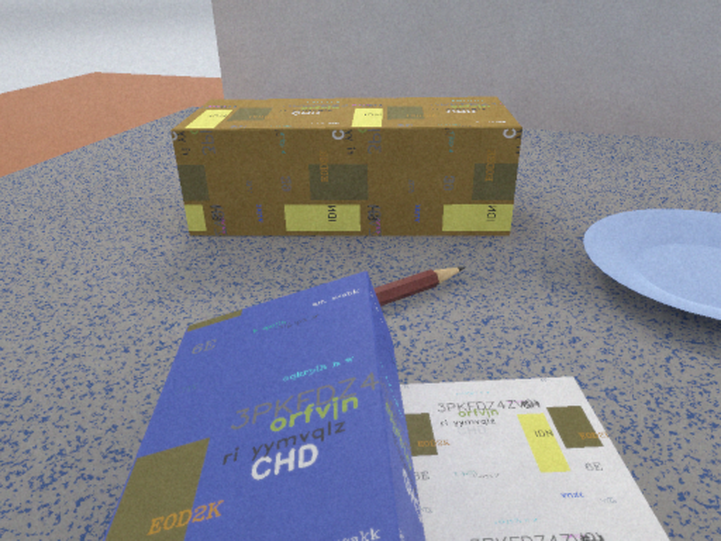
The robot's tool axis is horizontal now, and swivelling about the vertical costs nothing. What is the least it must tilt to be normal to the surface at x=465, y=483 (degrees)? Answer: 90 deg
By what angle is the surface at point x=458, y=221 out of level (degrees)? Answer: 90 deg
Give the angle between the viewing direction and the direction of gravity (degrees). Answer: 61 deg
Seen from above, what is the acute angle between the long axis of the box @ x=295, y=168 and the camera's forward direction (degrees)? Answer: 87 deg
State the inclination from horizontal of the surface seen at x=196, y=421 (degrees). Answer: 17 deg
